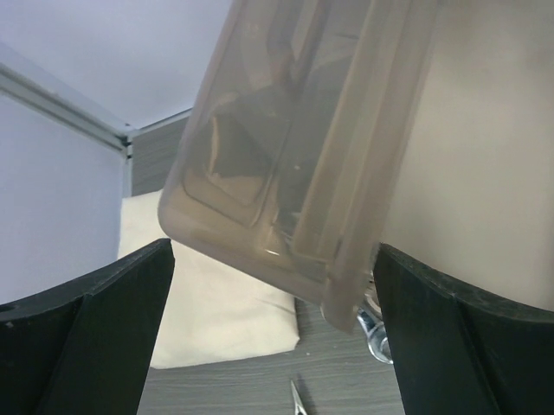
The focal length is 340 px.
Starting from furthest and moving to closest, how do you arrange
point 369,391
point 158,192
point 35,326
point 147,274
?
point 158,192 → point 369,391 → point 147,274 → point 35,326

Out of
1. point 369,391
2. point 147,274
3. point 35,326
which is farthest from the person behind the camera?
point 369,391

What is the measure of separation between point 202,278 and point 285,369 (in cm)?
16.2

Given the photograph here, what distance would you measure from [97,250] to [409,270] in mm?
605

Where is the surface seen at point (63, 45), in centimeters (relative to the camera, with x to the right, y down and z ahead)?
(-30.0, -23.0, 47.1)

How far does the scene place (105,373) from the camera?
91mm

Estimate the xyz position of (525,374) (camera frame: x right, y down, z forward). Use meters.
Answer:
(0.045, 0.030, 0.061)

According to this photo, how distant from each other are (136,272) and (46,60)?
1.766ft

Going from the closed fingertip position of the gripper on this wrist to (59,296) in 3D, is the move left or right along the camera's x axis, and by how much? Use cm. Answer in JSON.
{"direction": "left", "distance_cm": 5.2}

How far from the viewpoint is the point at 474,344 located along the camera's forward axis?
0.073 meters

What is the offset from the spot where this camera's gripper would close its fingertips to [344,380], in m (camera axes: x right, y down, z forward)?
(0.083, 0.191, 0.258)

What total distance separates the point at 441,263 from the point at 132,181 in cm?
54.9

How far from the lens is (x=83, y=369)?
0.263ft

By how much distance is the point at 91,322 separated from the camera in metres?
0.083

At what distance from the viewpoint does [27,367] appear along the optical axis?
0.206 ft

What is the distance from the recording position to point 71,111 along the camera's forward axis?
1.922 feet

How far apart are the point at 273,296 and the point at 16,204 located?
0.393m

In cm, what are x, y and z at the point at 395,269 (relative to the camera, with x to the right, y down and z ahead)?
(4.2, 2.2, 12.2)

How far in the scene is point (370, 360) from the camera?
1.320 feet

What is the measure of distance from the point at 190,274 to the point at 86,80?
35.5cm

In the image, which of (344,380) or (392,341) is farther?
(344,380)

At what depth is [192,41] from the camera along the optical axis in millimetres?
493

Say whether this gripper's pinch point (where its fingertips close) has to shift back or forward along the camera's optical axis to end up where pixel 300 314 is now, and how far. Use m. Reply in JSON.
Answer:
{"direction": "forward", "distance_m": 0.298}

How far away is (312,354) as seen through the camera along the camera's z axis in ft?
1.407

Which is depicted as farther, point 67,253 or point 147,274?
point 67,253

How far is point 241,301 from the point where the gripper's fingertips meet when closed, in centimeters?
31.6
